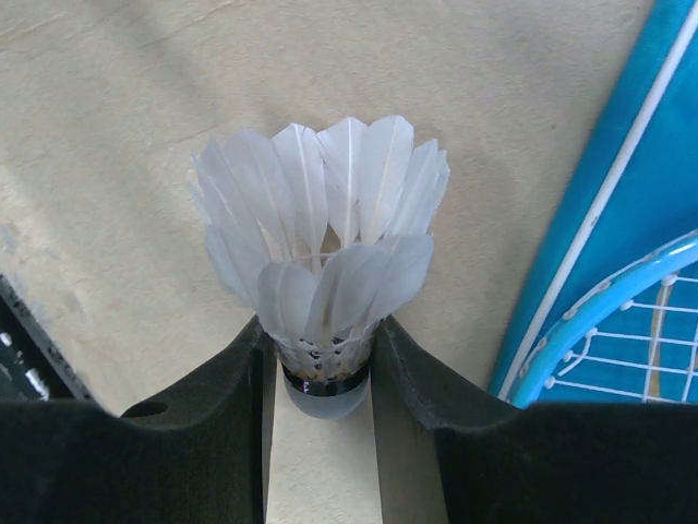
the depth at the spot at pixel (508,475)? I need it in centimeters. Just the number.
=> 3.9
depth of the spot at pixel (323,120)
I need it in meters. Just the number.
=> 0.147
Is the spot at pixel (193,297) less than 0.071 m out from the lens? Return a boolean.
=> false
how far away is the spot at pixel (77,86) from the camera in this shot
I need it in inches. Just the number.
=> 6.3
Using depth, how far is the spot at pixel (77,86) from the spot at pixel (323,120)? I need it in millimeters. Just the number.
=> 88
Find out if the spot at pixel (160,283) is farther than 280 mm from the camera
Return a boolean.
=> false
